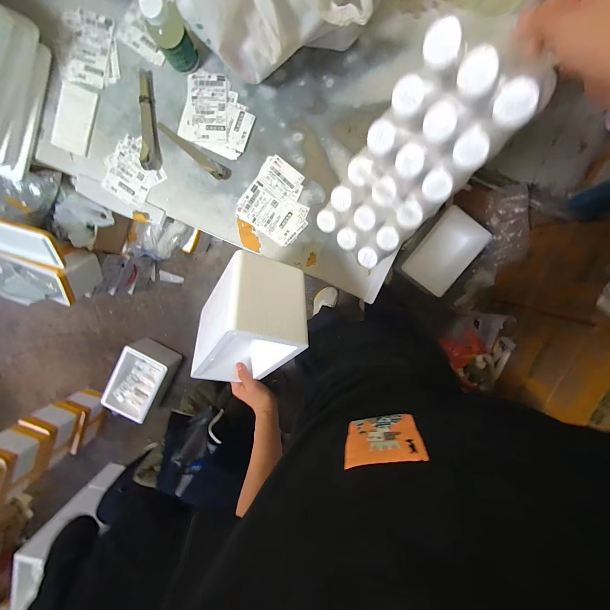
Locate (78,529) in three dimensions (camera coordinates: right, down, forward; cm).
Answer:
(-65.2, 64.6, 78.9)

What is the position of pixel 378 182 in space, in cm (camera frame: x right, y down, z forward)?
(11.1, -18.4, 41.3)

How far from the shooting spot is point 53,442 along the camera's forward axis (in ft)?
3.939

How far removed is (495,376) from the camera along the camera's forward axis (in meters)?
1.103

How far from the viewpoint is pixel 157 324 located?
1.491 m

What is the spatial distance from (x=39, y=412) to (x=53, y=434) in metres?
0.150

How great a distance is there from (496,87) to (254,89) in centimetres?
47.5

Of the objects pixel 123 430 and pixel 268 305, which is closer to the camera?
pixel 268 305

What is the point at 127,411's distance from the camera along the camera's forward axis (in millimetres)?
1379

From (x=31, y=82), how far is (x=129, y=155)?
19.9 cm

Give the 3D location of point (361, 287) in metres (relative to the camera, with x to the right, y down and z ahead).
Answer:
(0.133, -0.041, 0.646)

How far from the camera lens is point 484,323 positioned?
1.156m

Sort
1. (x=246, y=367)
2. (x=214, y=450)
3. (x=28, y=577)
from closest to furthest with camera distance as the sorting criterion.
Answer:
(x=246, y=367), (x=214, y=450), (x=28, y=577)

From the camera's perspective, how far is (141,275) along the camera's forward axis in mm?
1338

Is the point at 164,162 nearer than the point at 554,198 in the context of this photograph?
Yes

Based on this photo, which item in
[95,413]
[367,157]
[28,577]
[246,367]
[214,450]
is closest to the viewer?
[367,157]

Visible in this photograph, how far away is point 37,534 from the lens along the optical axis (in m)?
1.200

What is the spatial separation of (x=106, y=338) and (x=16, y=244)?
82.4 cm

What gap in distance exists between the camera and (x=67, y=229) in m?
0.974

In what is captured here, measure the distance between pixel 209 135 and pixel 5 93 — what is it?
373 millimetres

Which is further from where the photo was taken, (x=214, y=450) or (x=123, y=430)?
(x=123, y=430)

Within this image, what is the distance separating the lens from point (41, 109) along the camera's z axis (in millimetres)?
583

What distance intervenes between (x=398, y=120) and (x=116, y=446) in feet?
6.626
